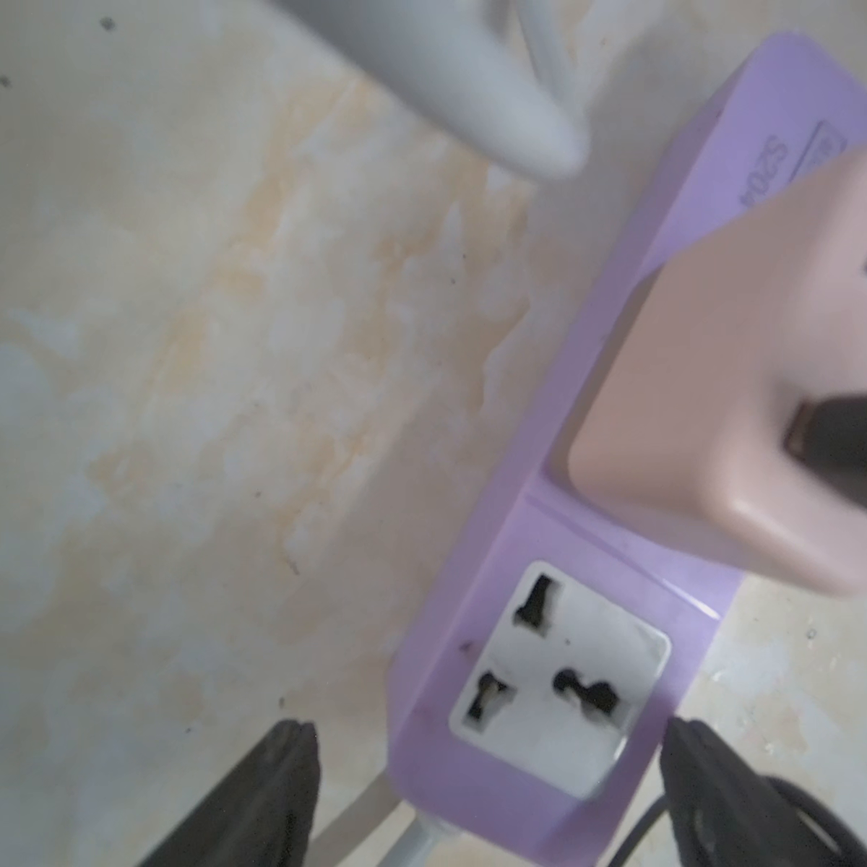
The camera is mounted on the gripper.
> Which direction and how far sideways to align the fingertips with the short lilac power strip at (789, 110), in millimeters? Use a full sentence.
I need to move sideways to line up with the short lilac power strip at (789, 110), and the move is 62 mm right.
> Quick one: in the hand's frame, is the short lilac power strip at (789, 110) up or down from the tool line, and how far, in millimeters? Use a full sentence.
For the arm to point straight at the short lilac power strip at (789, 110), its up/down shift in the tool frame is 100 mm up.
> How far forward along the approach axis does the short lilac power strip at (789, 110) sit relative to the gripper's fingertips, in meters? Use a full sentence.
Moving straight along its axis, the tool tip reaches the level of the short lilac power strip at (789, 110) after 0.048 m.
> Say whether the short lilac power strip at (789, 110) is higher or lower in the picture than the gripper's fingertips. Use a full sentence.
In the picture, the short lilac power strip at (789, 110) appears higher than the gripper's fingertips.
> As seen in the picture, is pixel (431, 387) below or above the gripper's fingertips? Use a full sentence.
In the picture, pixel (431, 387) is above the gripper's fingertips.
